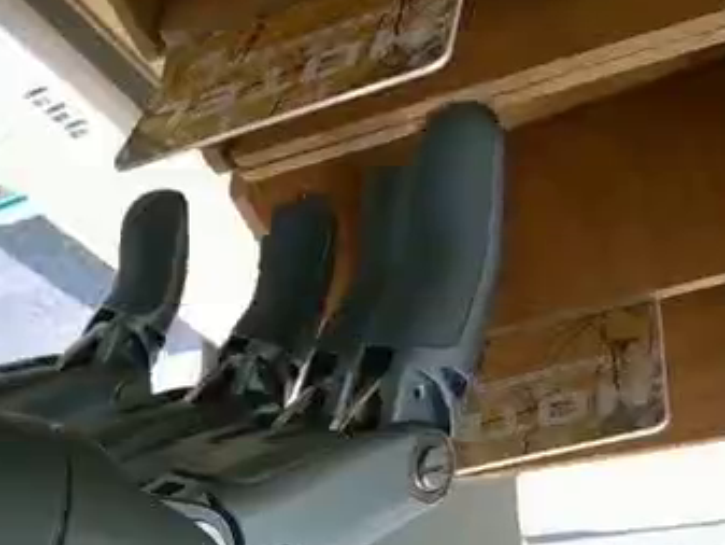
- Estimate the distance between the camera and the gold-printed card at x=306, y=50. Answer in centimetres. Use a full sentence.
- The gold-printed card at x=306, y=50 lies at roughly 13.8 centimetres from the camera.
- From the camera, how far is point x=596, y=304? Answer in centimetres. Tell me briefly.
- The depth of point x=596, y=304 is 18.1 centimetres.
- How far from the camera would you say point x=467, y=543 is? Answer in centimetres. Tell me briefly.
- Point x=467, y=543 appears at a camera distance of 111.6 centimetres.
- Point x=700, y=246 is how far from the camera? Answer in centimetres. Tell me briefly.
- The depth at point x=700, y=246 is 17.6 centimetres.
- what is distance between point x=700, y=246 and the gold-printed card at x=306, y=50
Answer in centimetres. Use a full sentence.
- The actual distance between point x=700, y=246 and the gold-printed card at x=306, y=50 is close to 8.6 centimetres.
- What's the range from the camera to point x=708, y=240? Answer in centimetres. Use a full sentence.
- As far as I can tell, point x=708, y=240 is 17.5 centimetres from the camera.
